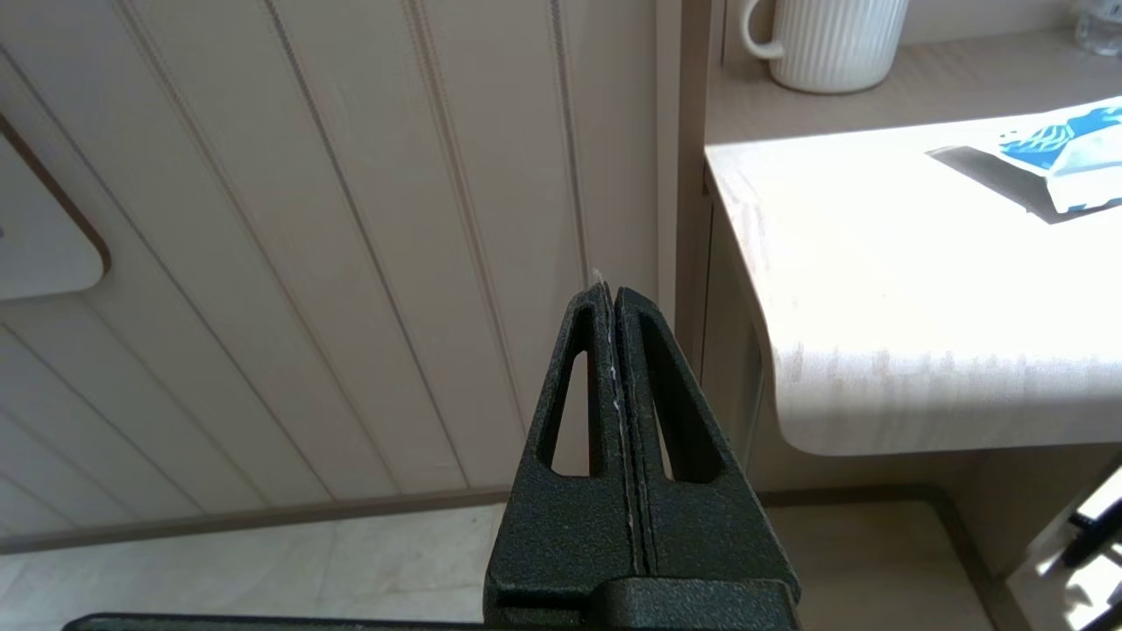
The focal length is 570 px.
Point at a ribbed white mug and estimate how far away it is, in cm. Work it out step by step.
Position in the image: (827, 51)
Opposite edges: (746, 46), (897, 46)
Size in pixels = 897 - 746 = 151 px
True size ~ 10.4 cm
Depth = focal length * true size / size in pixels = 570 * 10.4 / 151 = 39.3 cm
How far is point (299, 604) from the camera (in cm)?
105.3
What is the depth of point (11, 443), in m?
0.92
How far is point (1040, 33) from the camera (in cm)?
43.1
